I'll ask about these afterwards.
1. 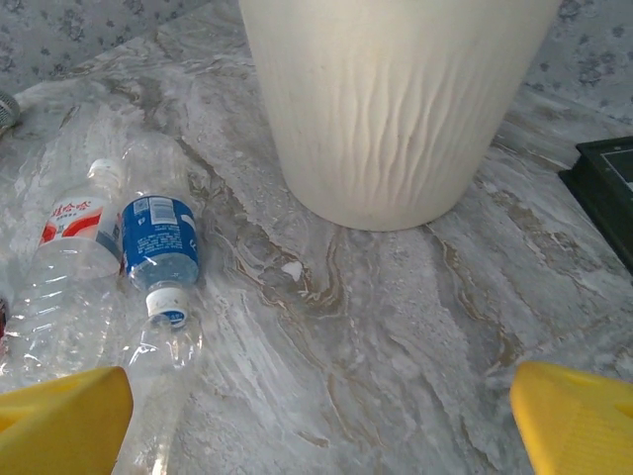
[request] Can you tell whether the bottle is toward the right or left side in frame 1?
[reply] left
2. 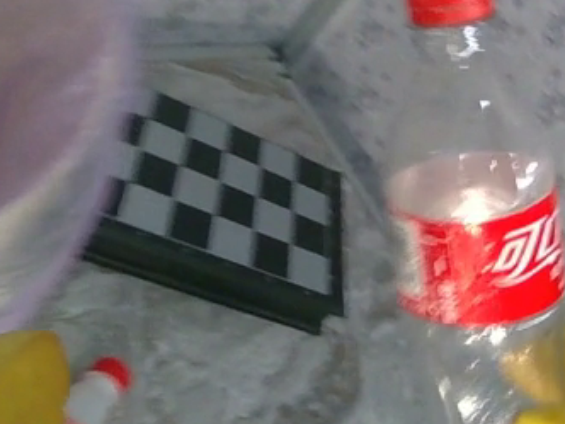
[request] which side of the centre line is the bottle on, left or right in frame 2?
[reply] right
